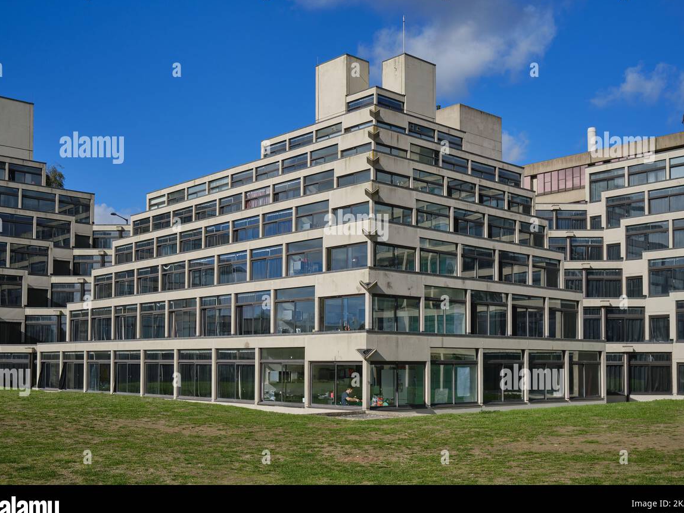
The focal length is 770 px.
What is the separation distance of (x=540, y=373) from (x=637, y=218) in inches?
953

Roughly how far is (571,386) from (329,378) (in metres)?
21.7

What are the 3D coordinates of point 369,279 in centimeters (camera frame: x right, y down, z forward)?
(160, 133, 4511)

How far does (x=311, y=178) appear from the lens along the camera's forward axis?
56152 millimetres

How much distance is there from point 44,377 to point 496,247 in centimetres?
4636

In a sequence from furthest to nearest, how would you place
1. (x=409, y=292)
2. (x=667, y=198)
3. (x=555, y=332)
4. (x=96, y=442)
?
1. (x=667, y=198)
2. (x=555, y=332)
3. (x=409, y=292)
4. (x=96, y=442)

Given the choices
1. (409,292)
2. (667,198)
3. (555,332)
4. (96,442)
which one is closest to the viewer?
(96,442)

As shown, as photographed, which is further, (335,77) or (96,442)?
(335,77)

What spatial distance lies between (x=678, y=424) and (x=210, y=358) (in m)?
36.1

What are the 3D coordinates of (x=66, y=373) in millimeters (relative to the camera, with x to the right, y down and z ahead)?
(-26071, 11104, 73111)

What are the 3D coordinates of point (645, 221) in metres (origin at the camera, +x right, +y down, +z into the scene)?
(28.43, -3.29, 71.28)

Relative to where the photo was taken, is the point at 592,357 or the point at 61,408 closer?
the point at 61,408

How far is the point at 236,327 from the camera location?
56.6m

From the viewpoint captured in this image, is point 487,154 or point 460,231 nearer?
point 460,231

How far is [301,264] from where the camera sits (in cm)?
5175

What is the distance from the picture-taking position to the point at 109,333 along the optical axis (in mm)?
71697

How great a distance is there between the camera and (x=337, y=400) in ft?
149

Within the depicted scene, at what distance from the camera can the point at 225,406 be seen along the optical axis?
37959mm

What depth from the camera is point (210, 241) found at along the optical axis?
6415 centimetres

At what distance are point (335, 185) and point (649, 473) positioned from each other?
120 feet

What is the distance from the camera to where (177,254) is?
6565cm

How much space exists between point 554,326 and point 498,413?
22.4 meters

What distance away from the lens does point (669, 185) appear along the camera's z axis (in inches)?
2775
